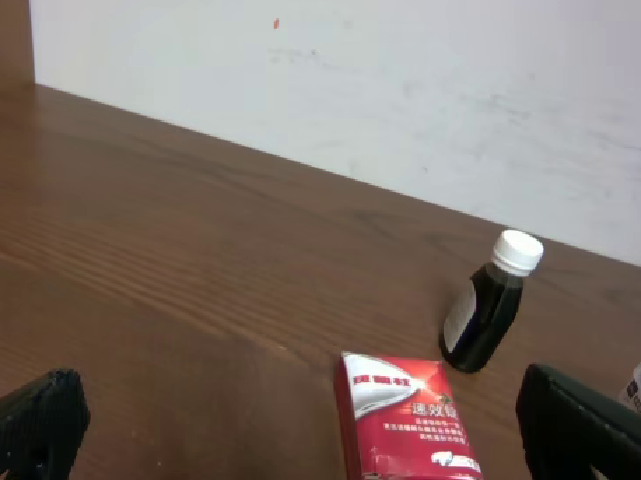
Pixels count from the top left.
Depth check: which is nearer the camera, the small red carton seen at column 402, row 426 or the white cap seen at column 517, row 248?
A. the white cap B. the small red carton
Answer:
B. the small red carton
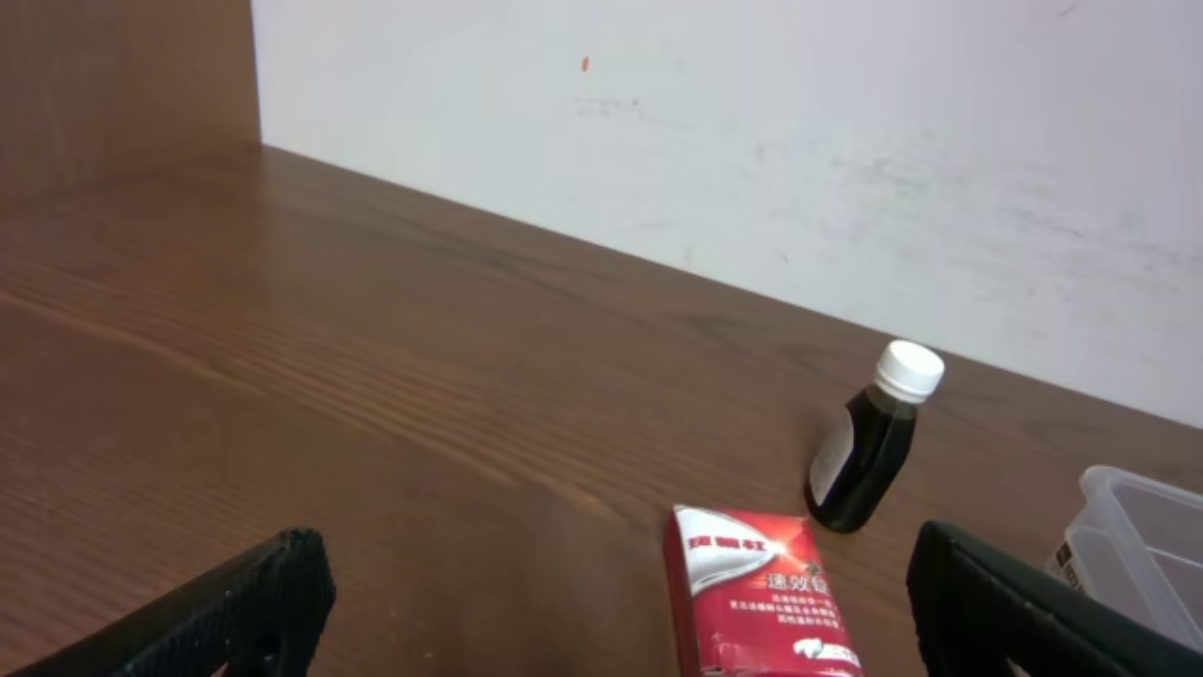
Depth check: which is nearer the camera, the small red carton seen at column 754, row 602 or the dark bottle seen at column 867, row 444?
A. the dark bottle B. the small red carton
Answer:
B. the small red carton
